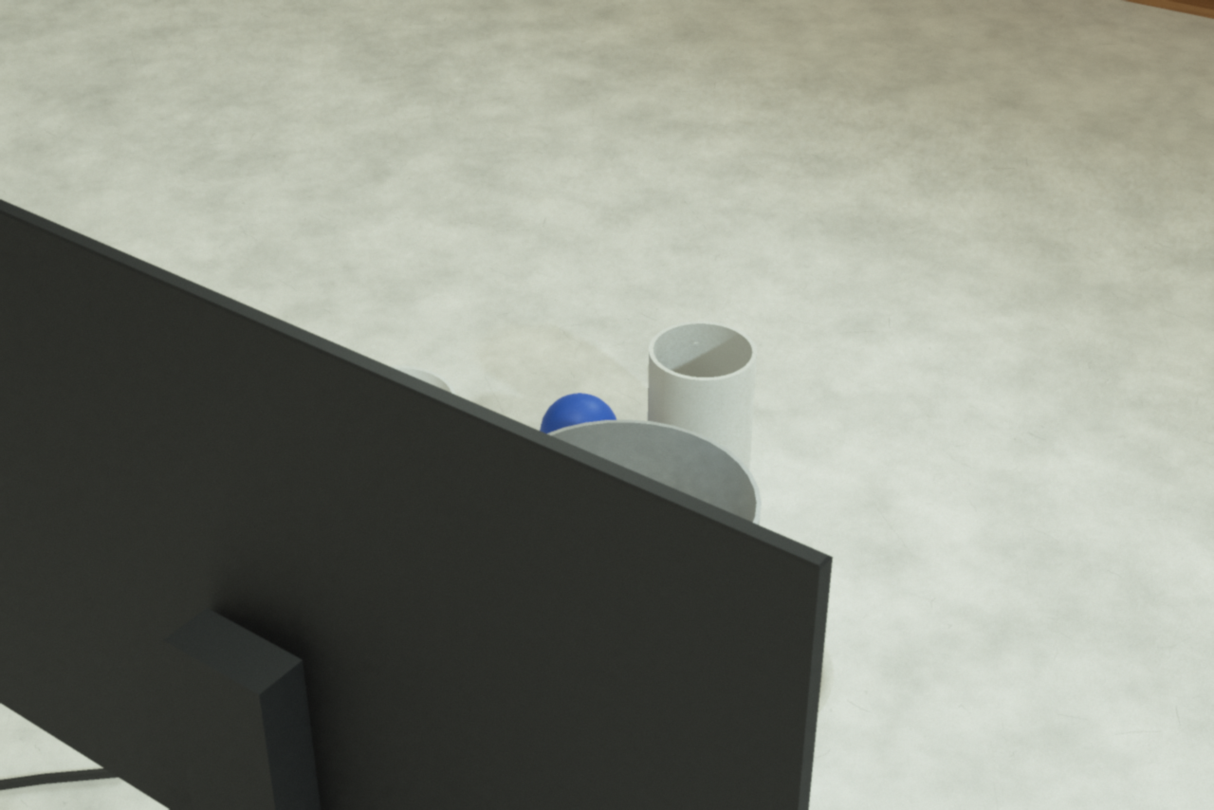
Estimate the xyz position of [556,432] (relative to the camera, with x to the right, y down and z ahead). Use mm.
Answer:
(-33, 18, 1203)

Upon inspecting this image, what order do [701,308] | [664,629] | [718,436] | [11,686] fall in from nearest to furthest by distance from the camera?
[664,629] < [11,686] < [718,436] < [701,308]

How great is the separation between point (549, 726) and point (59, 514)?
27.6 cm

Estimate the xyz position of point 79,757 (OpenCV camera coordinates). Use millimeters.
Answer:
(-313, 209, 1092)

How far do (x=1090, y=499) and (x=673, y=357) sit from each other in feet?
1.02

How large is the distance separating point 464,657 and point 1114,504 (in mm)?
736

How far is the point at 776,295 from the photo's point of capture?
1.53 meters

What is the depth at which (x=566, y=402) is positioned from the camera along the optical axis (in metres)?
1.30

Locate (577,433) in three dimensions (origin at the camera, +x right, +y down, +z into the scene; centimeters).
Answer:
(-2.0, 1.9, 121.0)

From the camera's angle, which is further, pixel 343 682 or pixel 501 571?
pixel 343 682

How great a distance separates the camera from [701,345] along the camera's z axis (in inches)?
51.49

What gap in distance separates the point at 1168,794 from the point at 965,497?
291 millimetres

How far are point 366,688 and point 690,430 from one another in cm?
55.7

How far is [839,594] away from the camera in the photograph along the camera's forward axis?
1216mm

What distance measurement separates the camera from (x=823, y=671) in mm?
1056

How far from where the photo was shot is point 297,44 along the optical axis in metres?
1.94

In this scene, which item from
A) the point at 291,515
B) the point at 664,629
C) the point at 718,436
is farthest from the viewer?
the point at 718,436

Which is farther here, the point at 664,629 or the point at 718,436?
the point at 718,436

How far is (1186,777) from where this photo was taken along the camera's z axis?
1.08 metres

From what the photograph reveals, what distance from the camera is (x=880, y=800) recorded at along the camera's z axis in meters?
1.07

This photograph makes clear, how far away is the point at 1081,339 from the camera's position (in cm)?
147.3

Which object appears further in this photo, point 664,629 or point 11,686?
point 11,686

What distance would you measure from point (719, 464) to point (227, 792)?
1.587ft
